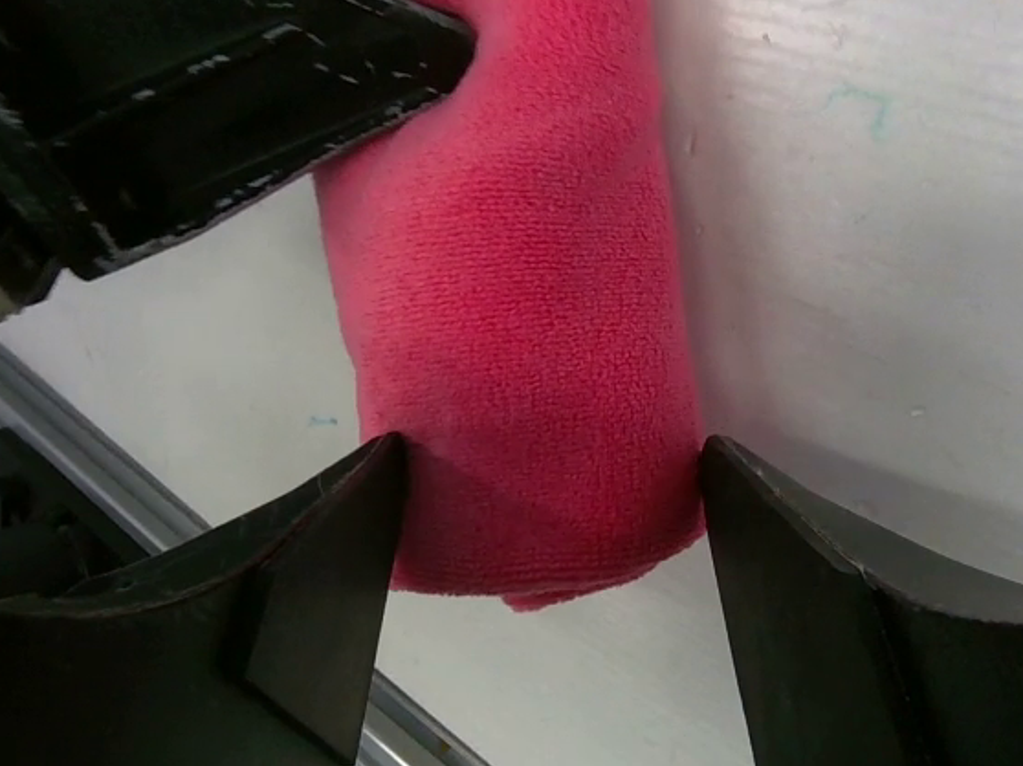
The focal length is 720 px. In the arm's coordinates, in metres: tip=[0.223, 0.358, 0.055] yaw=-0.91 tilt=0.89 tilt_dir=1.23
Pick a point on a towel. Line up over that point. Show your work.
Towel: at (501, 231)
Spot straight below the gripper: (552, 453)
Gap right in the image ≈ -0.004 m
Gap up in the image ≈ 0.045 m
Image right, in the arm's axes = (cos(yaw), sin(yaw)) = (cos(-0.91), sin(-0.91)) = (0.614, -0.790)
Image up, in the arm's axes = (-sin(yaw), cos(yaw)) = (0.790, 0.614)
Move = gap right * image right + gap up * image up = -0.004 * (0.614, -0.790) + 0.045 * (0.790, 0.614) = (0.033, 0.031) m
New position = tip + move = (0.223, 0.358) + (0.033, 0.031) = (0.256, 0.389) m
Distance to move = sqrt(0.033^2 + 0.031^2) = 0.045 m
Lined up before the move (within 0.02 m)? 0.045 >= 0.02, so no
